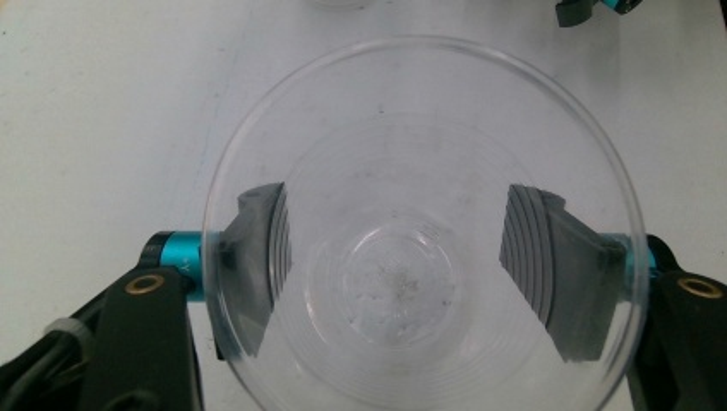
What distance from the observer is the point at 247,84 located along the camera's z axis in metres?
0.240

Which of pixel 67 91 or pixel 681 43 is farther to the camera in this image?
pixel 67 91

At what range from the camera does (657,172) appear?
0.196 meters

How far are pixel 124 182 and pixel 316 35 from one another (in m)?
0.154

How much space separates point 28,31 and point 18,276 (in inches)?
7.51

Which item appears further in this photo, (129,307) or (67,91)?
(67,91)

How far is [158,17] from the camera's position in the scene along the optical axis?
0.269m

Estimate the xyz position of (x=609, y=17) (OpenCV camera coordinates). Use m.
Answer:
(0.158, -0.121, 0.238)

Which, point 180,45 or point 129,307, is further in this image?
point 180,45

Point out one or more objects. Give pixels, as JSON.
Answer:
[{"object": "cup", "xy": [412, 112]}]

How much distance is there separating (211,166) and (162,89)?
0.073 meters

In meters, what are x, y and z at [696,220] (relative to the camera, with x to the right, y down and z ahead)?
(0.167, 0.007, 0.185)

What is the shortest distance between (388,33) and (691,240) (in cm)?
20.7

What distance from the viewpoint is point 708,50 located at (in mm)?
222

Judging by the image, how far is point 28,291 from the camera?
0.657 feet

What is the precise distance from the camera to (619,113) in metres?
0.211

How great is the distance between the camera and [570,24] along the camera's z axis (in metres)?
0.189

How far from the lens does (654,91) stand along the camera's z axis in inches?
8.45
